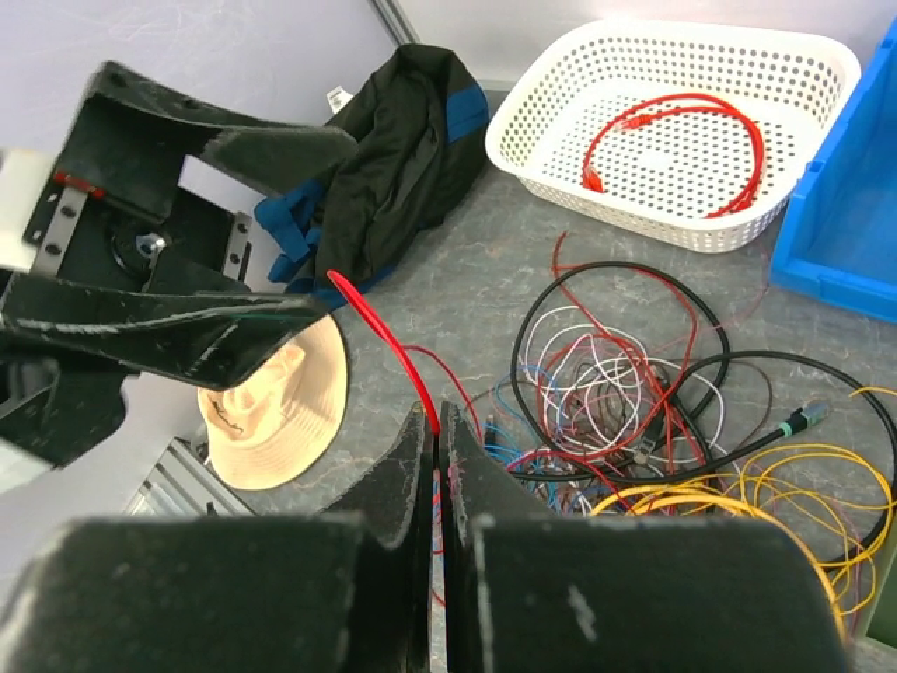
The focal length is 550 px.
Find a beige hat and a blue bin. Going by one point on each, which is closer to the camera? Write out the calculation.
Beige hat: at (272, 424), depth ~ 67.3 cm
Blue bin: at (836, 248), depth ~ 51.4 cm
Compare the depths: 51.4 < 67.3
Answer: blue bin
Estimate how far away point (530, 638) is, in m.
0.029
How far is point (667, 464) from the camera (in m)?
0.495
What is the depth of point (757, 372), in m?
0.501
